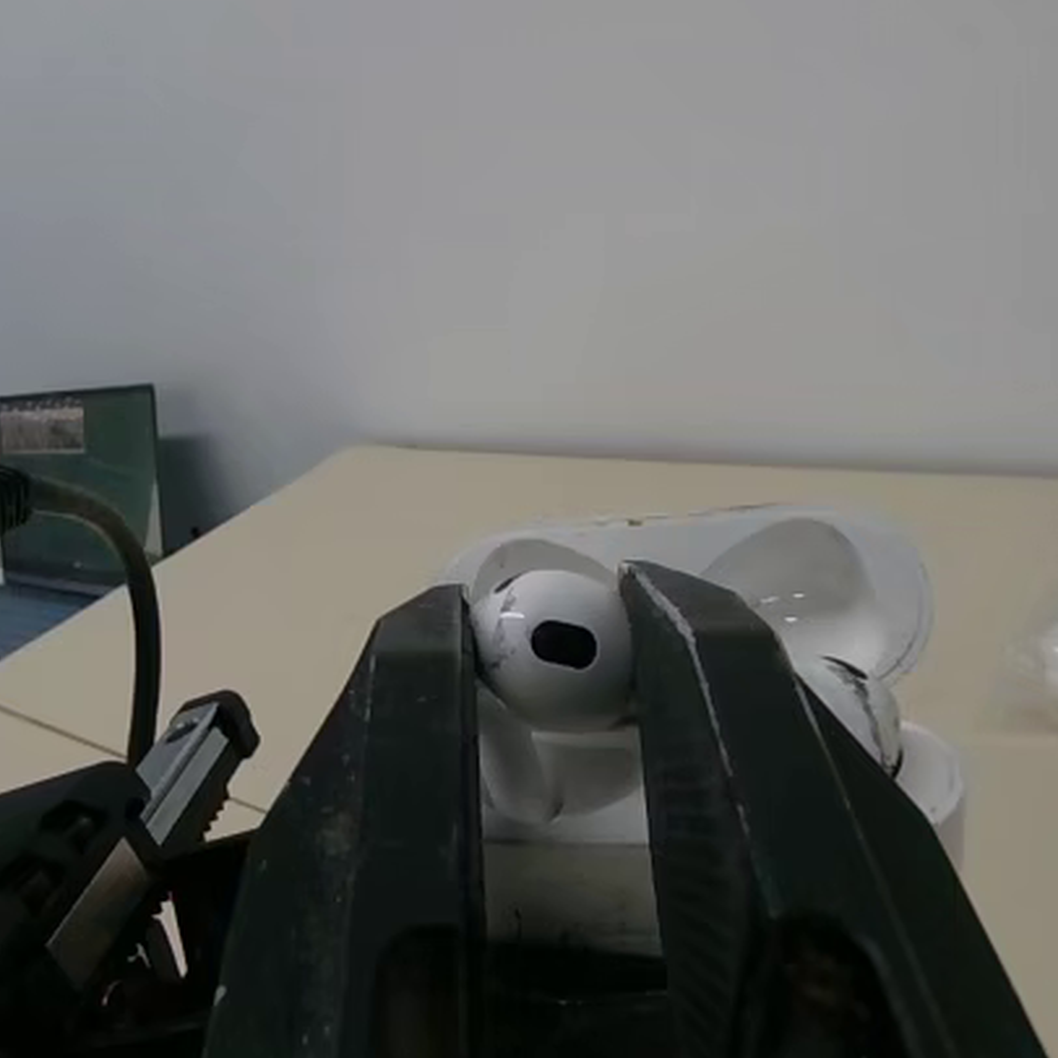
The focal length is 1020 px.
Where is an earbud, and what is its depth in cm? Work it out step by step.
Position in the image: (553, 637)
Opposite edges: (552, 571), (552, 730)
Span in the image = 730 − 571 = 159 px
Physical span ≈ 1.5 cm
Depth = focal length × physical span / span in the image = 1020 × 1.5 / 159 = 9.6 cm
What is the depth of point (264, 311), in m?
0.89
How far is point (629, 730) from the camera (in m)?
0.10
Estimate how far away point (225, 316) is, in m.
0.92
